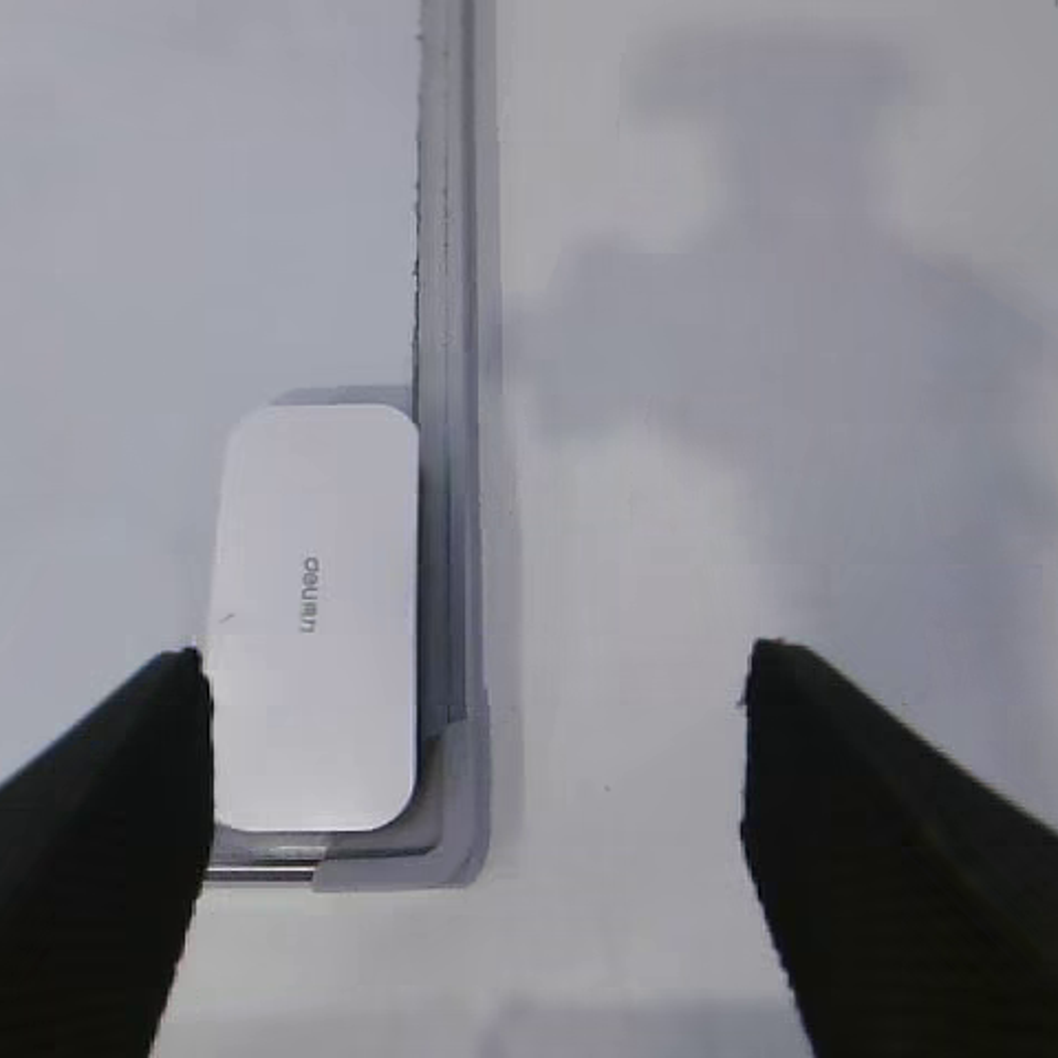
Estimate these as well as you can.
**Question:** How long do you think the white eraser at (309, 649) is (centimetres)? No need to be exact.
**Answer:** 13 centimeters

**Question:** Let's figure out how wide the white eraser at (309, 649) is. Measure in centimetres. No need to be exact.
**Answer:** 6 centimeters

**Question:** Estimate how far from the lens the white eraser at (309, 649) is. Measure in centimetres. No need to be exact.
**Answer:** 31 centimeters

